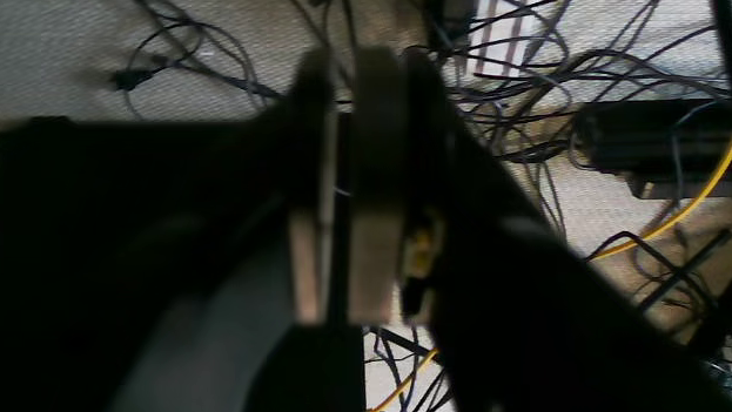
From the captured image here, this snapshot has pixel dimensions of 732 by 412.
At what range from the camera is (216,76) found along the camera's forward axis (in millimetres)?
760

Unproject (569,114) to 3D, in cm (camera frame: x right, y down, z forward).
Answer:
(26.4, -12.1, 82.6)

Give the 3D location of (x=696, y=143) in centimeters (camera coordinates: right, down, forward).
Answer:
(43.6, -8.4, 84.5)

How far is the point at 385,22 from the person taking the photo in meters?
0.702

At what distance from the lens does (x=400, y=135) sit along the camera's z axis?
0.096m

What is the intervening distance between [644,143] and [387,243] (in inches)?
32.84

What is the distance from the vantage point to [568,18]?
0.715 m

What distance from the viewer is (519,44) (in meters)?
0.733

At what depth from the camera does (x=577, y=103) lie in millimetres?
816

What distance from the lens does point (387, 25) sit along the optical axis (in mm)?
705

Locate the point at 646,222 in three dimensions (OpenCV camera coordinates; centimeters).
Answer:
(42.3, 2.2, 97.8)

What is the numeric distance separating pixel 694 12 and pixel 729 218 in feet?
1.251

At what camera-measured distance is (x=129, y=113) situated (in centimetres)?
80.6

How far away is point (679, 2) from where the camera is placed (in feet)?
2.314
